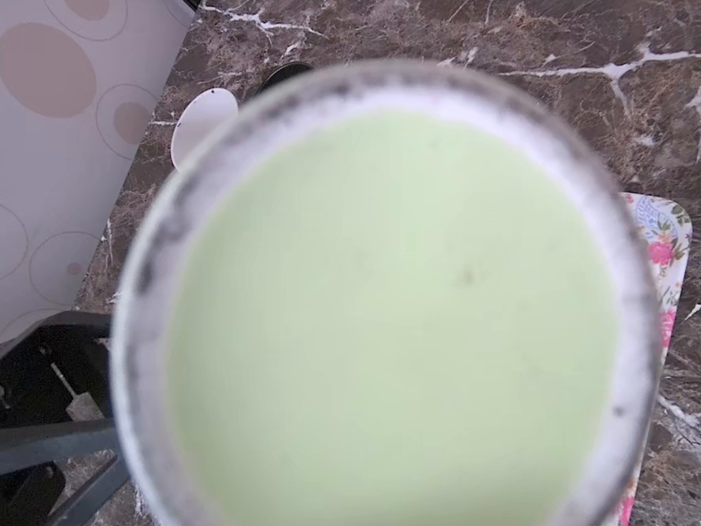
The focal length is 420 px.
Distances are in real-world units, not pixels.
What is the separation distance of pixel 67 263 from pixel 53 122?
0.182m

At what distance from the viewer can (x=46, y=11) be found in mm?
620

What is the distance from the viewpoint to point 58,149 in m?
0.656

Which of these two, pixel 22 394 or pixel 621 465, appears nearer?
pixel 621 465

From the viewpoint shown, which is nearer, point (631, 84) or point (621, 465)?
point (621, 465)

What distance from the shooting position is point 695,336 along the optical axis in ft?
0.795

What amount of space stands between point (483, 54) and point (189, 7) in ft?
1.740

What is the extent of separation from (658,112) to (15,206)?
75.0 centimetres

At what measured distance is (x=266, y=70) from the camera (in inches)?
22.14

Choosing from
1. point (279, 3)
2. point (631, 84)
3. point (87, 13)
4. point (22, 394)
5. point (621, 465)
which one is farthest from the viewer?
point (87, 13)

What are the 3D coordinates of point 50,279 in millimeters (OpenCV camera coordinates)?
(-416, 24, 676)

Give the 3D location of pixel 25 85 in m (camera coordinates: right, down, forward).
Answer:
(-0.401, -0.208, 0.619)

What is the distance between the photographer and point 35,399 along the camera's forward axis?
24.5cm

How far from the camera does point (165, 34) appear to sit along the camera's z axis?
72.6cm

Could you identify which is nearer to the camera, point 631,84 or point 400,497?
point 400,497

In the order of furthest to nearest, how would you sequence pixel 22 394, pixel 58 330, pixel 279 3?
1. pixel 279 3
2. pixel 58 330
3. pixel 22 394

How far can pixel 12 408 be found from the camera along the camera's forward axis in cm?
22.9

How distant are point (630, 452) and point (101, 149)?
2.538 ft

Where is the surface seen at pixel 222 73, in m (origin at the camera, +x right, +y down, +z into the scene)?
(-0.163, -0.236, 0.608)

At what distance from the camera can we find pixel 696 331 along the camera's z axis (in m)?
0.243

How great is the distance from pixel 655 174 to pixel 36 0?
734 mm

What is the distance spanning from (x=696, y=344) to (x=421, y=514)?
0.293m

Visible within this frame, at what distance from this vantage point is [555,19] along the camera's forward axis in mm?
363
